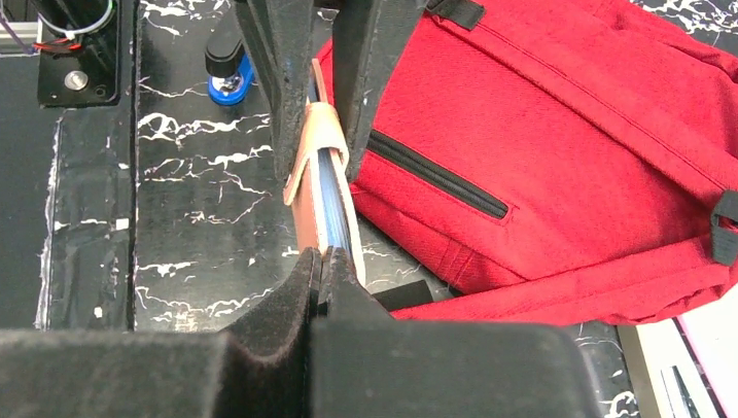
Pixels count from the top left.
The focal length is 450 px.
> Between pixel column 300, row 197 and pixel column 504, row 302, how much farther out is the latter (centimeters)?
roughly 17.8 cm
> Please compute the straight-line distance between pixel column 619, row 41 and pixel column 498, row 73. (in centimeters)
roughly 12.9 cm
> Tell me the distance from the viewpoint to pixel column 619, row 41. (in centimeters)
roughly 42.0 cm
> How far does pixel column 103, row 164 lie from the point of view of this shot (centimeters)?
roughly 38.8 cm
> For this image, determine the depth of pixel column 682, row 315. (in centimeters)
roughly 40.8 cm
> Between pixel column 682, row 315 and pixel column 504, row 302, what's the distance (centimeters)?
roughly 18.5 cm
> the camera and pixel column 498, row 73 more than 80 cm apart?
no
> Estimate depth: pixel column 107, row 270. (in centimeters)
roughly 36.4 cm
